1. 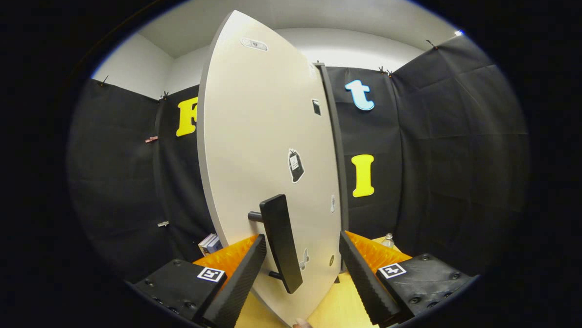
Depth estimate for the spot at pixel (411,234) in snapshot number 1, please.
Somewhere near 789mm.
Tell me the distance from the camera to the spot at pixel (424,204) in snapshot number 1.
Roughly 719mm from the viewpoint.
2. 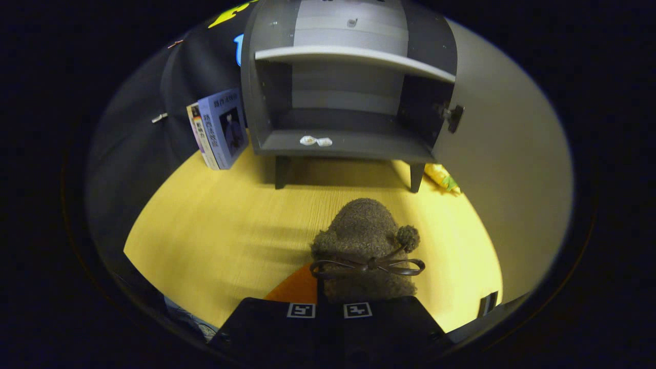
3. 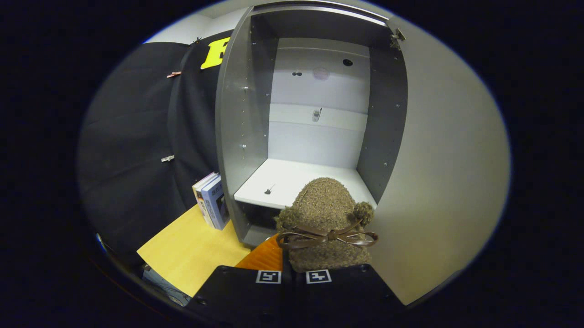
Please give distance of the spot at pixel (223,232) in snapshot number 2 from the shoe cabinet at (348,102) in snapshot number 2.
My estimate is 504mm.
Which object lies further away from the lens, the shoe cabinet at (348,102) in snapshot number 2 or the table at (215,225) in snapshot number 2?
That would be the shoe cabinet.
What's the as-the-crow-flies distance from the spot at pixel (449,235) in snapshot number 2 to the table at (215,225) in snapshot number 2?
My estimate is 468mm.
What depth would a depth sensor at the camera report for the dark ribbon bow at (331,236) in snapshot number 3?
Its depth is about 105mm.
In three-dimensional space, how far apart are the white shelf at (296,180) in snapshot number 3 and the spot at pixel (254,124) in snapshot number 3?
roughly 217mm
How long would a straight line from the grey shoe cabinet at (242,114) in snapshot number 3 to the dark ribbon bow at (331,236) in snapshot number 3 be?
I'd say 330mm.
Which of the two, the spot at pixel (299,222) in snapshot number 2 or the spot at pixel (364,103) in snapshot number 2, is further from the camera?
That would be the spot at pixel (364,103) in snapshot number 2.
